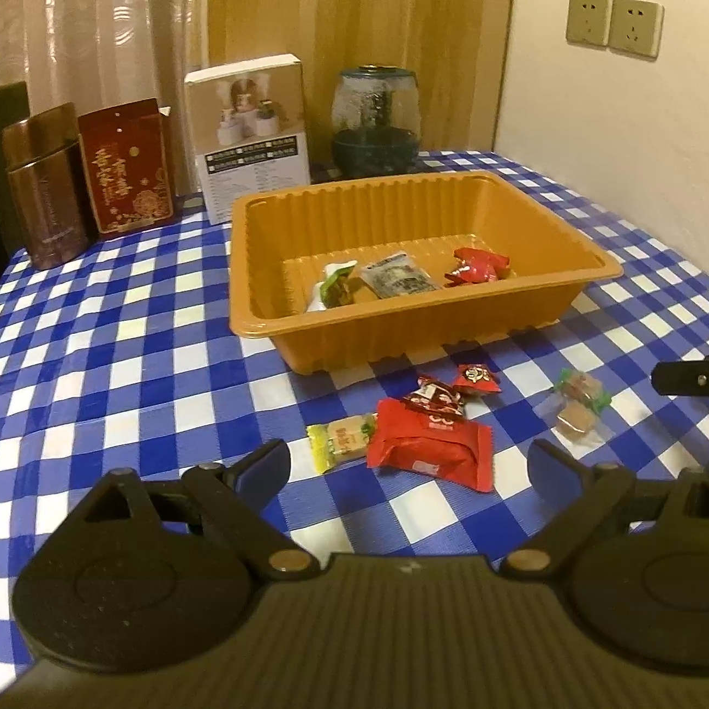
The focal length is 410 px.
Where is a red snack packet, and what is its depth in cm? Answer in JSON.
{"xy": [437, 446], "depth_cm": 20.1}
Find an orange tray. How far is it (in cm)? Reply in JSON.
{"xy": [288, 235], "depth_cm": 36.1}
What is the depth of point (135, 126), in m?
0.333
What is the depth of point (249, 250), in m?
0.272
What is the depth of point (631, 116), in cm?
43.8
